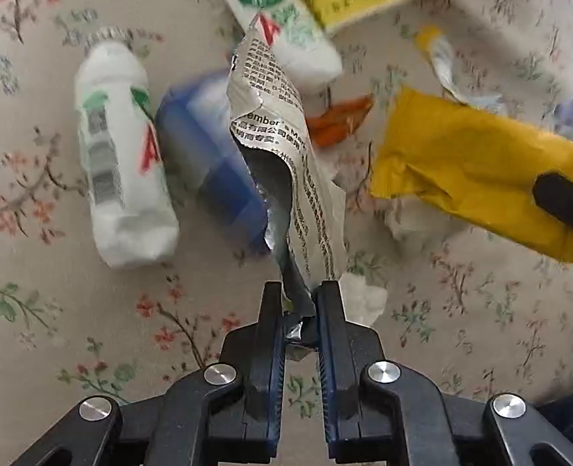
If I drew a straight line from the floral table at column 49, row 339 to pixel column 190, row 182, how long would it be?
approx. 4.4 in
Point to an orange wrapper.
column 338, row 124
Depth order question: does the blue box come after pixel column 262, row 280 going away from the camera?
no
